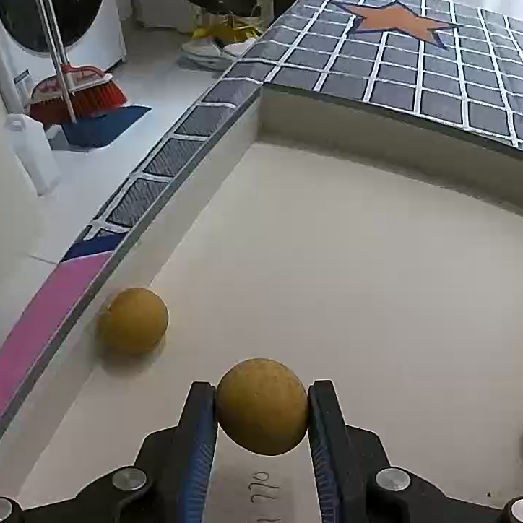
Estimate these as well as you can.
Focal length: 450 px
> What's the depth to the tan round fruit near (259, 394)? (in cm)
Close to 10.8 centimetres.
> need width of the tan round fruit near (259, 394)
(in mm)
That'd be about 23 millimetres.
